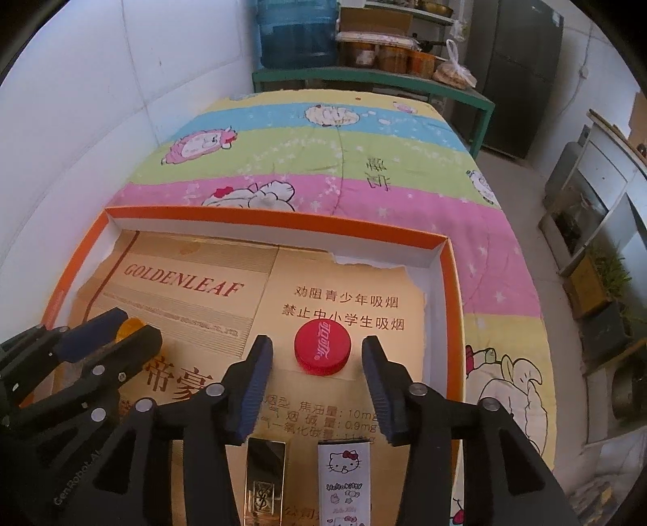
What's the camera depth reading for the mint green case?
This photo doesn't show any mint green case.
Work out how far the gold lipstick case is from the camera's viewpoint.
It's 82 millimetres away.
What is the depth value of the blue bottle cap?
The camera can't see the blue bottle cap from here.
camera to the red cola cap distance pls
It's about 123 millimetres away.
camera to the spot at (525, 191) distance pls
Its depth is about 1132 millimetres.
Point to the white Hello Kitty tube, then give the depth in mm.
(344, 482), 86 millimetres
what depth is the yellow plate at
I don't see any yellow plate in this image.
